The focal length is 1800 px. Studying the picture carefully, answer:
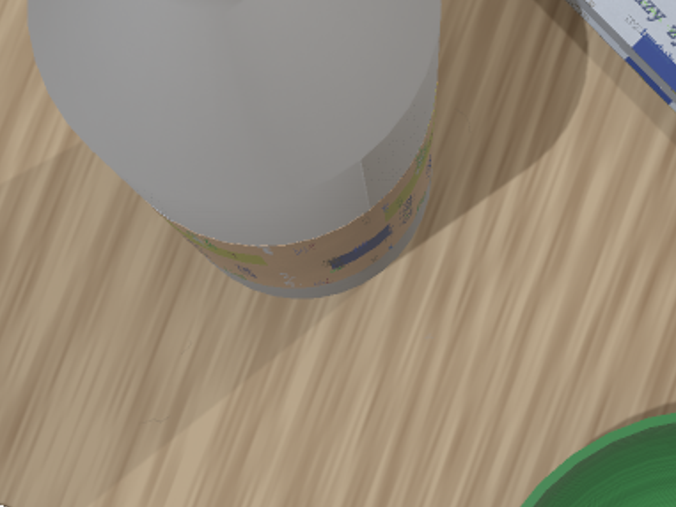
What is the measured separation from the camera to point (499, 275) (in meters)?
0.605

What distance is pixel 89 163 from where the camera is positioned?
0.615 m

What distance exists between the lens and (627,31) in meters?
0.592

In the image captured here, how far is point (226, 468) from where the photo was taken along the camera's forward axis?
0.602 meters

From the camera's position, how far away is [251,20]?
0.332 m

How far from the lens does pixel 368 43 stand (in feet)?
1.172

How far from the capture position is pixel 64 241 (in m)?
0.613

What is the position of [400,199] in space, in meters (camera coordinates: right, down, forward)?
(0.017, -0.015, 0.486)

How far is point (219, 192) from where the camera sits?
37.3 cm

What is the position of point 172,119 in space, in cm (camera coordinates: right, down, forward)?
(-3.3, -2.6, 35.6)

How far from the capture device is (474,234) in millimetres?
607

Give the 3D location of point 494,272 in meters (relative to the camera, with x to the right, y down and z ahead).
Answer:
(0.053, 0.006, 0.605)
